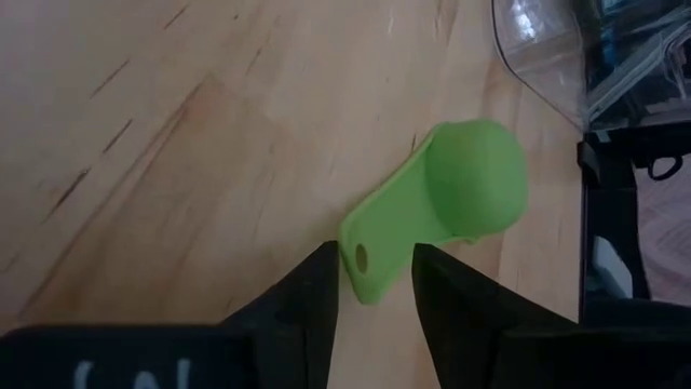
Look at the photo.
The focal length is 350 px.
To bring the fingertips to the green measuring cup located at (451,198), the gripper must move 1.4 inches right, 0.1 inches up and 1.8 inches forward.
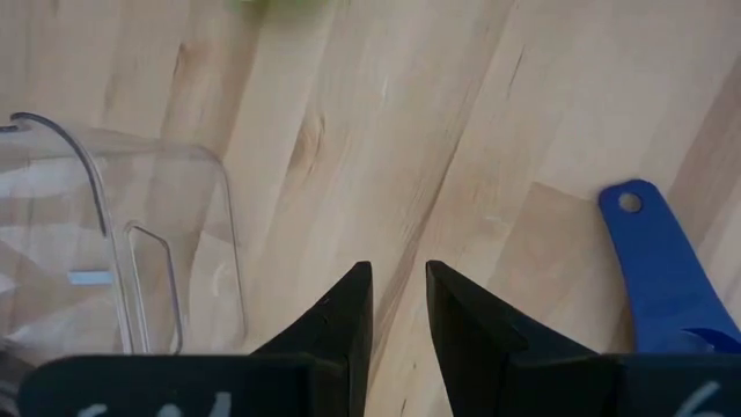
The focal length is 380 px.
To bring the fingertips to the blue handle located at (683,322), the gripper must move 5.9 inches right, 2.5 inches down and 2.4 inches forward.
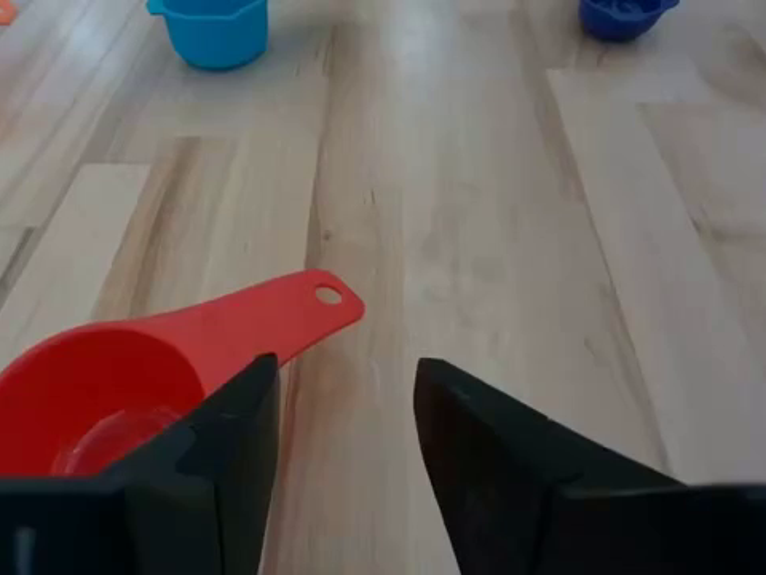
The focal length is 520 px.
To bring the fingertips to the blue cup located at (216,26), the gripper must move 2.6 inches left, 4.0 inches up and 10.1 inches forward.
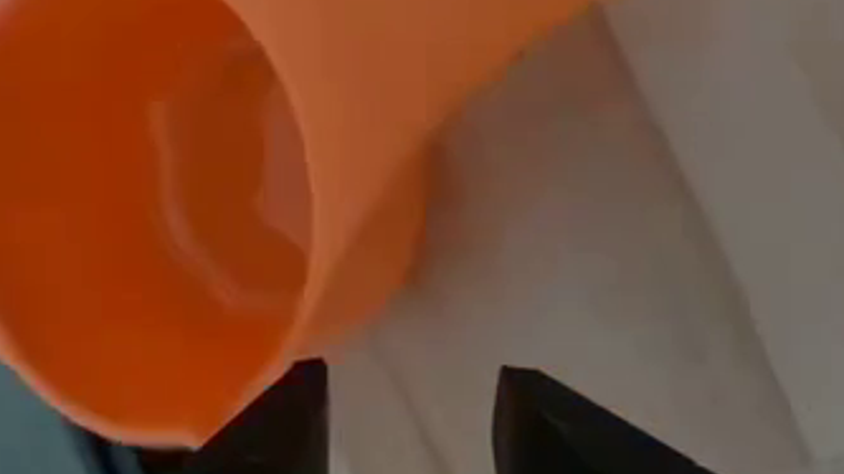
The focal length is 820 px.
To bring the fingertips to the orange cup located at (219,72), the gripper must move 1.4 inches left, 1.4 inches up and 2.7 inches forward.
